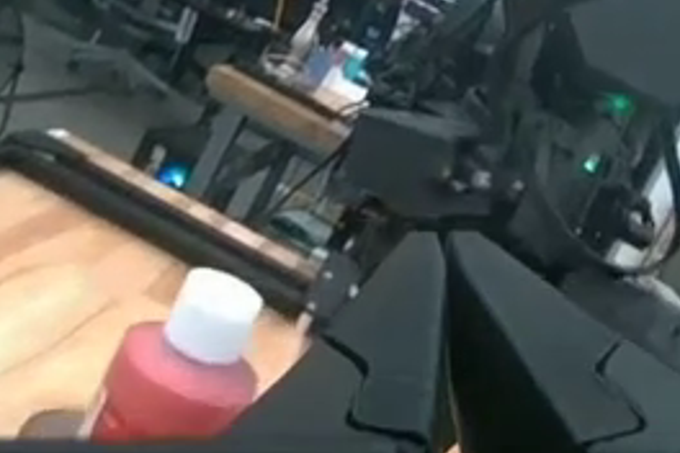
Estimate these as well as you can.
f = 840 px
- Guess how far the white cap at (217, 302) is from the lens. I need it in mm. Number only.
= 272
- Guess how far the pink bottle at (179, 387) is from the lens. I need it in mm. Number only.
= 258
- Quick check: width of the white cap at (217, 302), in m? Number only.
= 0.03
